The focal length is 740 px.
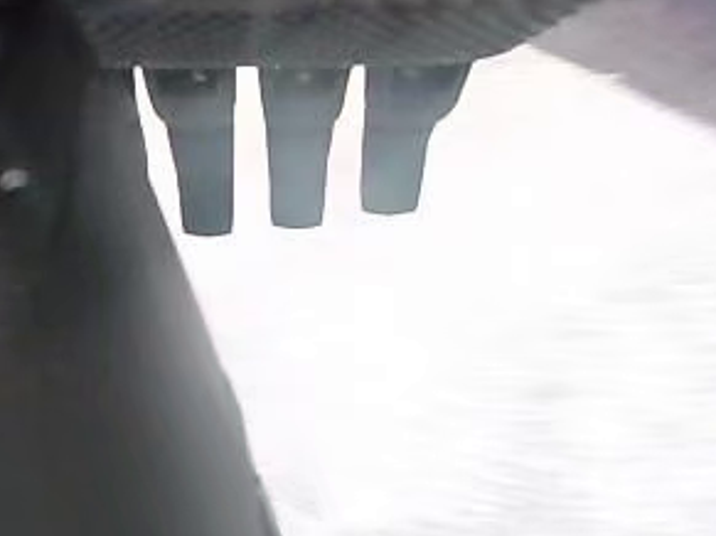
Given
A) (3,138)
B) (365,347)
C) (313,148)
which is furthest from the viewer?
(365,347)

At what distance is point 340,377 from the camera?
0.558 m

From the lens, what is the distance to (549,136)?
0.675m

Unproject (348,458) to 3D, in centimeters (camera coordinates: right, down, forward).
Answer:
(-0.8, 13.0, 51.2)

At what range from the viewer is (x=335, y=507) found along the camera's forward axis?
49.0cm

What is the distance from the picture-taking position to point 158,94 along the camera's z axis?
0.109 meters

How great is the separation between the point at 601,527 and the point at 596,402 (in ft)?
0.266

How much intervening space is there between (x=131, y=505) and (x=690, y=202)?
581mm

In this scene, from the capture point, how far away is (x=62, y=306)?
57mm

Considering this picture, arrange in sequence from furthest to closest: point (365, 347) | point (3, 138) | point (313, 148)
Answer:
1. point (365, 347)
2. point (313, 148)
3. point (3, 138)

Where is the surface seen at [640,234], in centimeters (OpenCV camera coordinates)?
(19.9, -2.4, 57.7)

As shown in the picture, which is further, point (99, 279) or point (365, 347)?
point (365, 347)

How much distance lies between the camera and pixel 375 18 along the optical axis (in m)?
0.065

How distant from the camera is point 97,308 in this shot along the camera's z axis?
6.0 cm

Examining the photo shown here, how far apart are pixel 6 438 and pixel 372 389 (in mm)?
493

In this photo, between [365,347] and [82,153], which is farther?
[365,347]

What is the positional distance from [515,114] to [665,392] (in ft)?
1.004

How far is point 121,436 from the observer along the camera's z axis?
0.212ft

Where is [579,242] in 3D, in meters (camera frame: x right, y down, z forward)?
(0.160, -0.019, 0.587)

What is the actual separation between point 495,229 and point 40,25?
57.9cm

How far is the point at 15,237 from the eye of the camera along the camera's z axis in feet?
0.174

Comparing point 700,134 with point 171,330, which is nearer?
point 171,330

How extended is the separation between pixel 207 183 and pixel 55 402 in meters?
0.078
